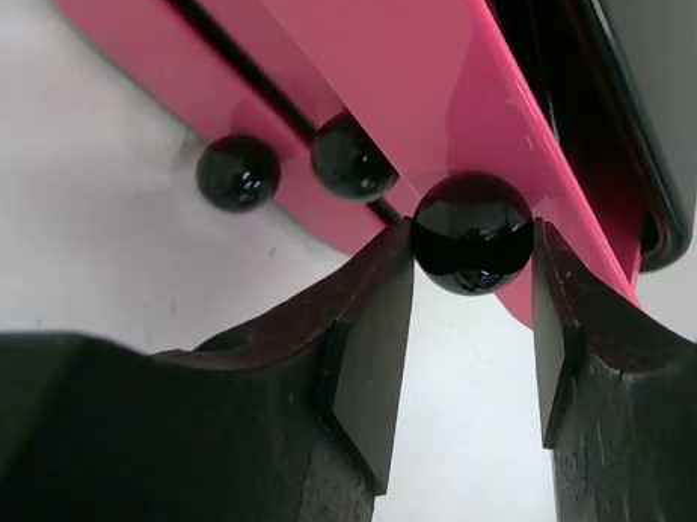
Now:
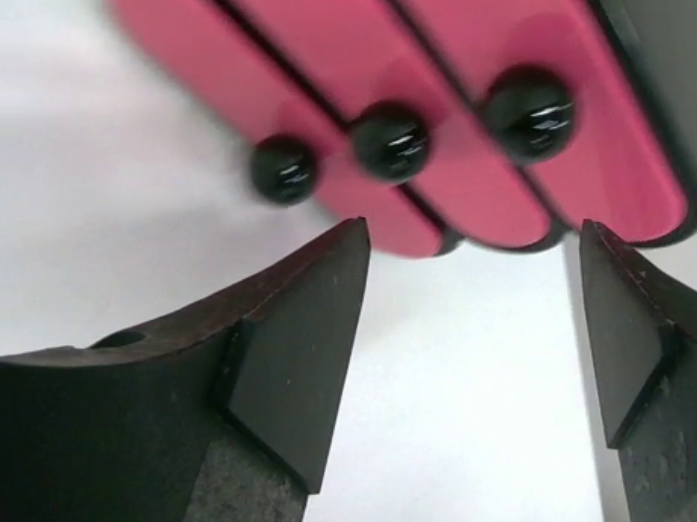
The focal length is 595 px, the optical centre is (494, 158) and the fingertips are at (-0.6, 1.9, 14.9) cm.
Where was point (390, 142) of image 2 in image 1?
[360, 157]
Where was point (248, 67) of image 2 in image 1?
[200, 62]
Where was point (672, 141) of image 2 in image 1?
[659, 171]
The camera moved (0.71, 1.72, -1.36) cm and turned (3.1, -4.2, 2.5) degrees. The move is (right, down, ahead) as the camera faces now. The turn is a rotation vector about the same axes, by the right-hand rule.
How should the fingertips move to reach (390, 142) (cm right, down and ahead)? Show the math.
Same point in image 1: (360, 157)
Lens distortion: small
Corrected for the turn = (360, 157) rotated by (-3.1, 4.2, -2.5) degrees = (406, 194)
Disparity in y = 194 - 142 = 52 px
Pixels from centre = 194 - 158 = 36 px
Depth = (focal length · move down - pixels from centre · move ahead) / disparity = (595 · 1.72 - 36 · (-1.36)) / 52 = (1023.4 - (-48.96)) / 52 = 1072.36 / 52 = 20.6 cm
Right of the camera = (x - centre x) · depth / focal length = (390 - 494) · 20.6 / 595 = -3.6 cm
Down from the camera = (y - centre y) · depth / focal length = (142 - 158) · 20.6 / 595 = -0.6 cm
From the fingertips = (right, down, depth) - fingertips = (-3.6, -0.6, 20.6) - (-0.6, 1.9, 14.9) = (-3.0, -2.5, 5.7) cm
Between the fingers? no
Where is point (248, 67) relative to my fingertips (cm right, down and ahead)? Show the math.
Same point in image 1: (200, 62)
Lens distortion: small
Corrected for the turn = (200, 62) rotated by (-3.1, 4.2, -2.5) degrees = (251, 109)
Disparity in y = 109 - 67 = 42 px
Pixels from centre = 109 - 158 = -49 px
Depth = (focal length · move down - pixels from centre · move ahead) / disparity = (595 · 1.72 - (-49) · (-1.36)) / 42 = (1023.4 - 66.64) / 42 = 956.76 / 42 = 22.8 cm
Right of the camera = (x - centre x) · depth / focal length = (248 - 494) · 22.8 / 595 = -9.4 cm
Down from the camera = (y - centre y) · depth / focal length = (67 - 158) · 22.8 / 595 = -3.5 cm
From the fingertips = (right, down, depth) - fingertips = (-9.4, -3.5, 22.8) - (-0.6, 1.9, 14.9) = (-8.8, -5.4, 7.9) cm
Between the fingers? no
